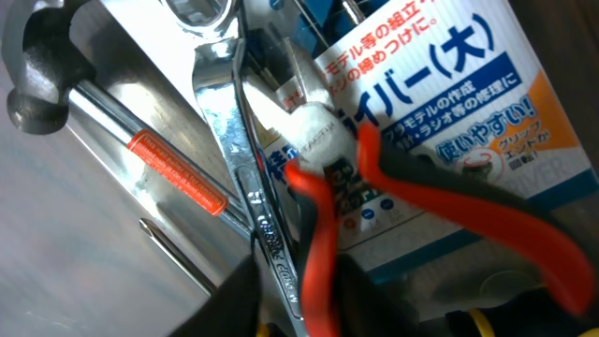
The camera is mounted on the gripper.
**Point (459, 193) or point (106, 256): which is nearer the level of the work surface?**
point (106, 256)

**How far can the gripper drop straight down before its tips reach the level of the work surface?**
0.030 m

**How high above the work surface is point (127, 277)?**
0.000 m

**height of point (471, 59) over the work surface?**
0.022 m

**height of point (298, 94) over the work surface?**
0.026 m

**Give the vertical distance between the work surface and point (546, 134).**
0.021 m

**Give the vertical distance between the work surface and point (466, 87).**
0.022 m

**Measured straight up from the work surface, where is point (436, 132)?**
0.022 m

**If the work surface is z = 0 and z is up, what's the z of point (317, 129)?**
0.031 m

